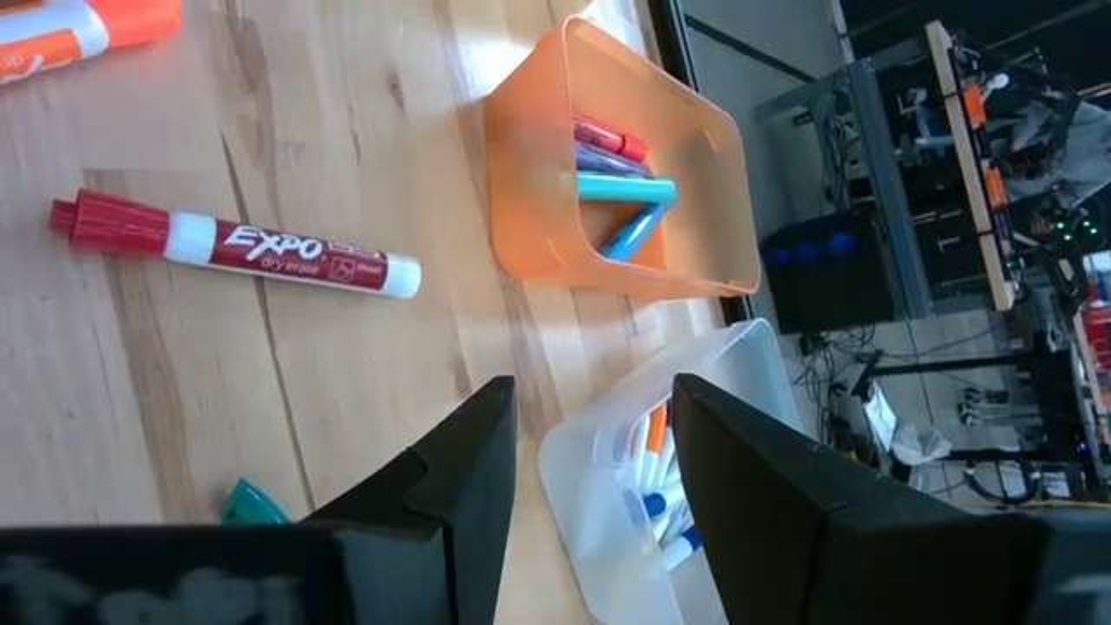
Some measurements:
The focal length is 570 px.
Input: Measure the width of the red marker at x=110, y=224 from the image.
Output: Probably around 16 mm.
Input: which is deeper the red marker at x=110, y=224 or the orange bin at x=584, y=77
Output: The orange bin, I'd say.
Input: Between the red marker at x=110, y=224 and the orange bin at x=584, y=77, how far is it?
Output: About 237 mm.
